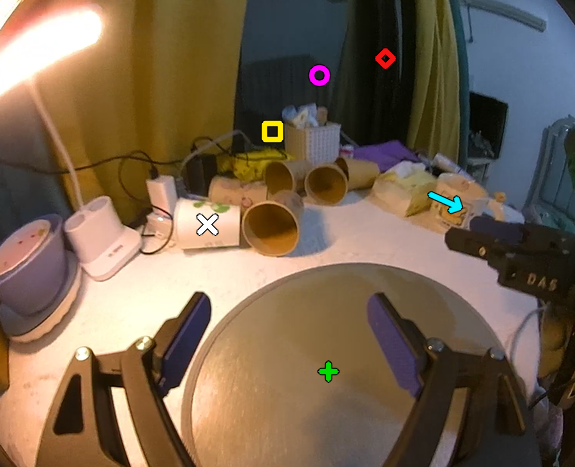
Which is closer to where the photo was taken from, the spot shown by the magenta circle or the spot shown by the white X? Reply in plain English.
The spot shown by the white X.

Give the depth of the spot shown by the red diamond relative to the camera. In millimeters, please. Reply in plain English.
That's 767 mm.

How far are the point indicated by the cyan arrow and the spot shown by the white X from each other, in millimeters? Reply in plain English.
That's roughly 360 mm.

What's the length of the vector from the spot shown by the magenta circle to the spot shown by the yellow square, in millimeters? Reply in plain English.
Looks like 386 mm.

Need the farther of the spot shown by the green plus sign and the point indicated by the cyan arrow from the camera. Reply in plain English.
The point indicated by the cyan arrow is the farther one.

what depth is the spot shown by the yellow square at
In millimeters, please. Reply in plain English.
Roughly 631 mm.

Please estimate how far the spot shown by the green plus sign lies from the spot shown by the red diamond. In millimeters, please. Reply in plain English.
About 1144 mm, straight-line.

